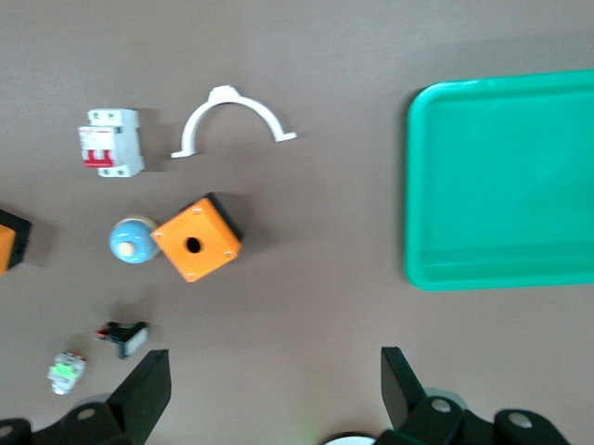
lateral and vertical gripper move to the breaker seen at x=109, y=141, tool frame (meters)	0.199 to the left / 0.124 up
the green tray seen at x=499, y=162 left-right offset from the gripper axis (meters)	0.265 to the right
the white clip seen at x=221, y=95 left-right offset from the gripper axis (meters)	0.077 to the left
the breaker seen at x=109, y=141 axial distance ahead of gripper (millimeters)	253
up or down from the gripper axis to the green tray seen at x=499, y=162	up
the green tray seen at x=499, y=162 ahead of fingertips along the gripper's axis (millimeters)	295
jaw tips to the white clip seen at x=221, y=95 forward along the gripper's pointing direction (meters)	0.276
